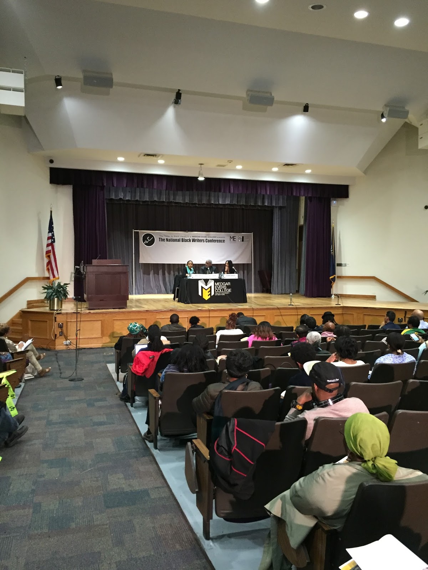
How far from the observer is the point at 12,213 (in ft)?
31.3

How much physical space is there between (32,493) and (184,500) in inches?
42.4

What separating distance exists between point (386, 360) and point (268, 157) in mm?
7794

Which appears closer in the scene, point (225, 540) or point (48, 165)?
point (225, 540)

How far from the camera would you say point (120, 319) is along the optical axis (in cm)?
930

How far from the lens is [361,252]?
43.3ft

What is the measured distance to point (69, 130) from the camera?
9.49 meters

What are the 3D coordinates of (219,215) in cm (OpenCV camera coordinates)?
(20, -232, 1521)

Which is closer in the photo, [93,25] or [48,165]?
[93,25]

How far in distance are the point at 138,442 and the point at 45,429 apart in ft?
3.48

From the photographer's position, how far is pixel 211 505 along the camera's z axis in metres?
2.48

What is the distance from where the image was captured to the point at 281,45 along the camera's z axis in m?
7.70

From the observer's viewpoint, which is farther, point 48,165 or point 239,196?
point 239,196

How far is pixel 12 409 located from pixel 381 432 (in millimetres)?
3589

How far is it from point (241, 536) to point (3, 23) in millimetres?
7326

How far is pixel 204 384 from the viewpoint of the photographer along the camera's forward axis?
3740 millimetres

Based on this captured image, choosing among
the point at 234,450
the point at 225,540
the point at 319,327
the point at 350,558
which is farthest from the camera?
the point at 319,327

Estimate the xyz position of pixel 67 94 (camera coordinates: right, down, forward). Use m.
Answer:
(-2.84, -3.69, 8.84)

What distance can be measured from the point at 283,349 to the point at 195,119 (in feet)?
22.0

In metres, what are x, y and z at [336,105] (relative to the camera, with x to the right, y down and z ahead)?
(2.57, -3.77, 9.56)

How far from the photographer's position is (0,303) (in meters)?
9.05

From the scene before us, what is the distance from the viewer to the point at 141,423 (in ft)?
15.1

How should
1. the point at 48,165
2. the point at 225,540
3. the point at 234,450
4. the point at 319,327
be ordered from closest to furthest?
the point at 234,450
the point at 225,540
the point at 319,327
the point at 48,165
